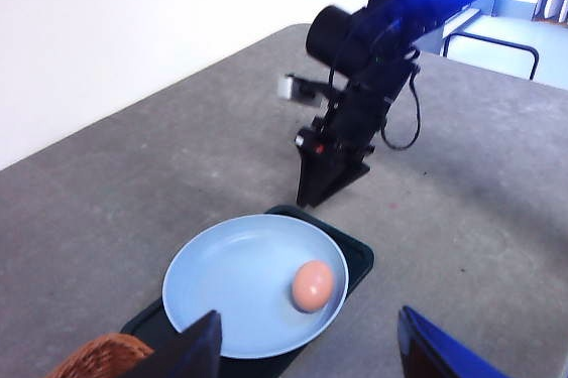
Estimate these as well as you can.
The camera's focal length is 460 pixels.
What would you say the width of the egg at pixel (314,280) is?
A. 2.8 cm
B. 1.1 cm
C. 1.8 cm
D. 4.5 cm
D
